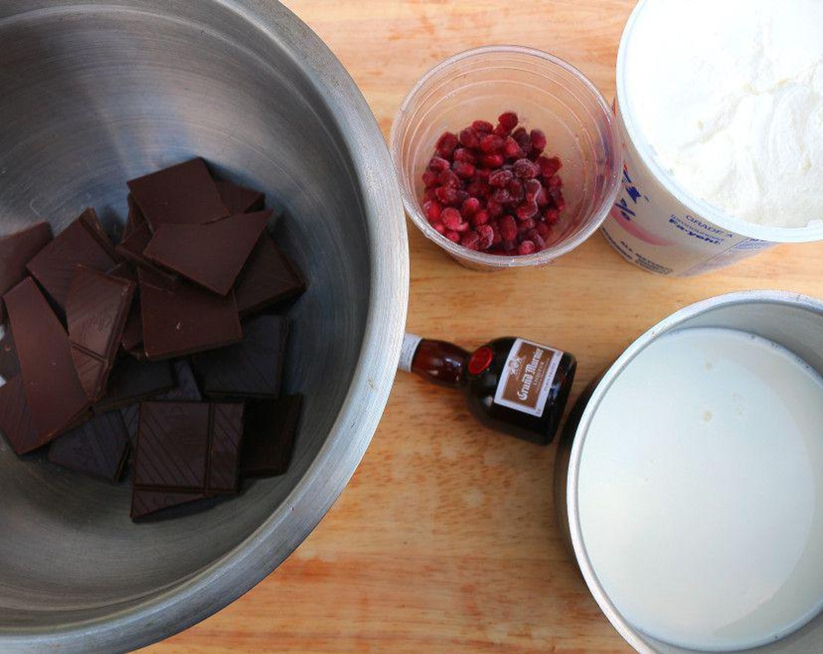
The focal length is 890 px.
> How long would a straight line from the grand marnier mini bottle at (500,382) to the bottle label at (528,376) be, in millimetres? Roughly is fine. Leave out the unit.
15
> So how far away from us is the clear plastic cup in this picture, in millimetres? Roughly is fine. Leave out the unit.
521
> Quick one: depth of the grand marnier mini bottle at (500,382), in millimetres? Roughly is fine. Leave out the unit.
459
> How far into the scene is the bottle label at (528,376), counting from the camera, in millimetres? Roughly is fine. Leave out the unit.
457
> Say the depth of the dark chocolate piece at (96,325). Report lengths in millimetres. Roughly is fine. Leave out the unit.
457
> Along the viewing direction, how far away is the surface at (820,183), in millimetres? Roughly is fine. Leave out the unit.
434
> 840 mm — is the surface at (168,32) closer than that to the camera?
yes
